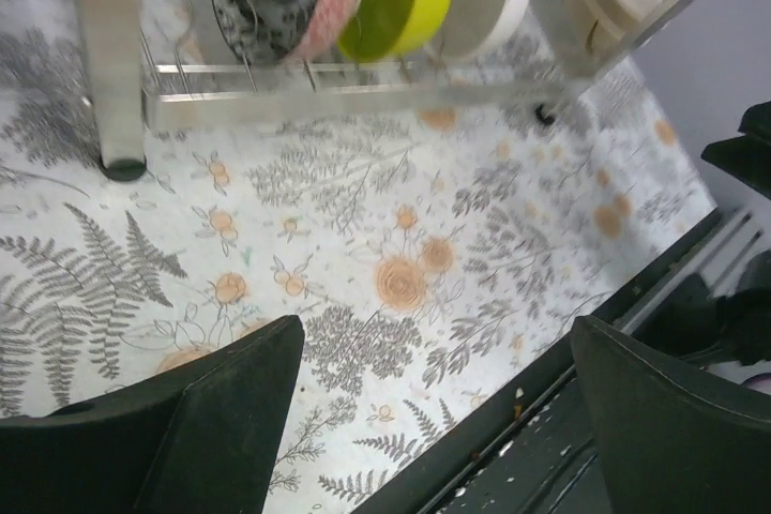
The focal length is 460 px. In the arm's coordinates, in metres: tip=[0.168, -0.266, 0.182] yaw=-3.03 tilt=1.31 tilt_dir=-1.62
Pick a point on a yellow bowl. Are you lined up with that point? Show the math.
Yellow bowl: pixel (392, 26)
Where the gripper would land if it went straight down: (300, 380)
Offset right in the image ≈ 0.005 m
Offset up in the image ≈ 0.206 m
Image right, in the arm's axes = (cos(yaw), sin(yaw)) = (cos(-3.03), sin(-3.03)) = (-0.994, -0.111)
Image up, in the arm's axes = (-sin(yaw), cos(yaw)) = (0.111, -0.994)
Move = offset right × image right + offset up × image up = 0.005 × (-0.994, -0.111) + 0.206 × (0.111, -0.994) = (0.018, -0.205) m
Target = tip + move = (0.168, -0.266) + (0.018, -0.205) = (0.186, -0.471) m
Length of the move = √(0.018² + (-0.205)²) = 0.206 m
Lined up (within 0.02 m)? 0.206 ≥ 0.02, so no
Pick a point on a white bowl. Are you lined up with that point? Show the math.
White bowl: pixel (480, 24)
Where the gripper would land if it went straight down: (300, 380)
Offset right in the image ≈ 0.070 m
Offset up in the image ≈ 0.243 m
Image right, in the arm's axes = (cos(yaw), sin(yaw)) = (cos(-3.03), sin(-3.03)) = (-0.994, -0.111)
Image up, in the arm's axes = (-sin(yaw), cos(yaw)) = (0.111, -0.994)
Move = offset right × image right + offset up × image up = 0.070 × (-0.994, -0.111) + 0.243 × (0.111, -0.994) = (-0.043, -0.249) m
Target = tip + move = (0.168, -0.266) + (-0.043, -0.249) = (0.125, -0.515) m
Length of the move = √((-0.043)² + (-0.249)²) = 0.253 m
Lined up (within 0.02 m)? 0.253 ≥ 0.02, so no
